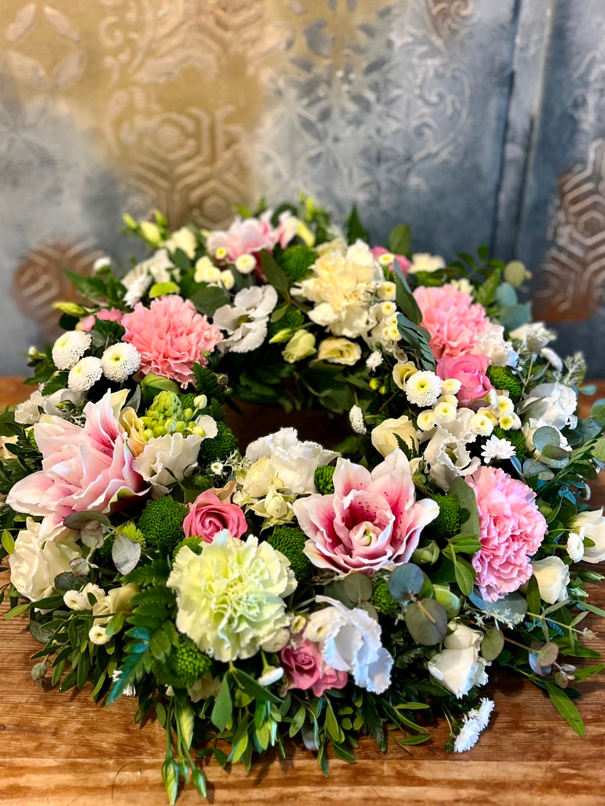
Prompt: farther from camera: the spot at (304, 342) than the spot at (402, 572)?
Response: yep

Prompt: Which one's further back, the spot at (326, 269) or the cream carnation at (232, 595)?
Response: the spot at (326, 269)

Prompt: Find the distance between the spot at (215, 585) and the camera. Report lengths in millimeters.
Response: 476 millimetres

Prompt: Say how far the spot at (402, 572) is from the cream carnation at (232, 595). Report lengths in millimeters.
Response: 100 millimetres

